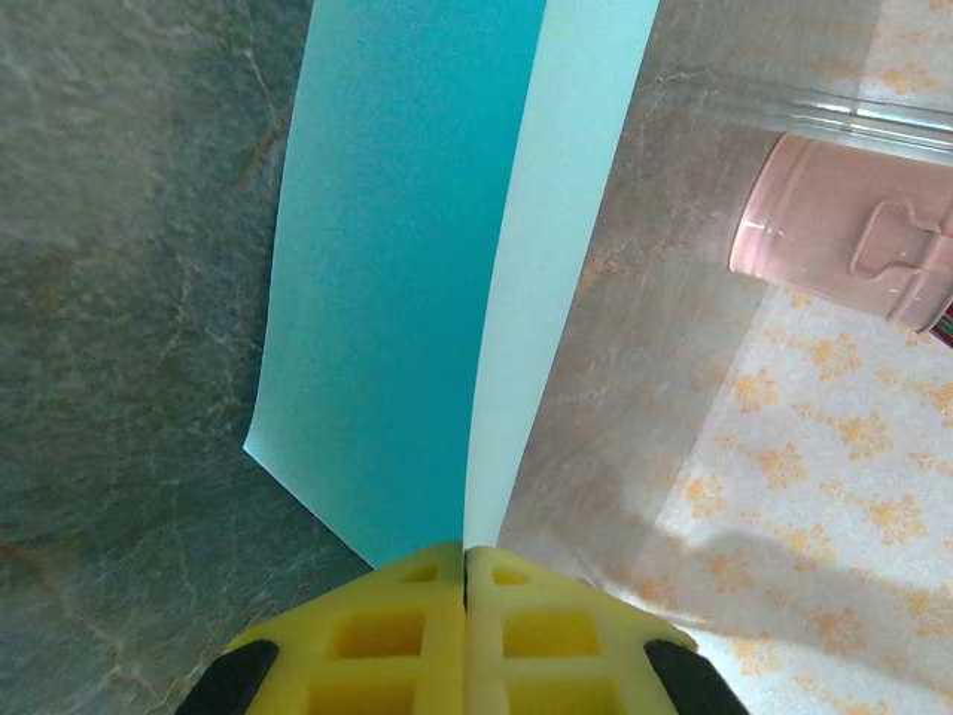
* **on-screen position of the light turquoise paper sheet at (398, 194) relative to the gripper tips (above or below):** above
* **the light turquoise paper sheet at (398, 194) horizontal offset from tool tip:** left: 1.0 cm
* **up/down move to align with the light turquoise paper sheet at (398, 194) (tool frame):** up: 5.9 cm
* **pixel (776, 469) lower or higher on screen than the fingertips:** higher
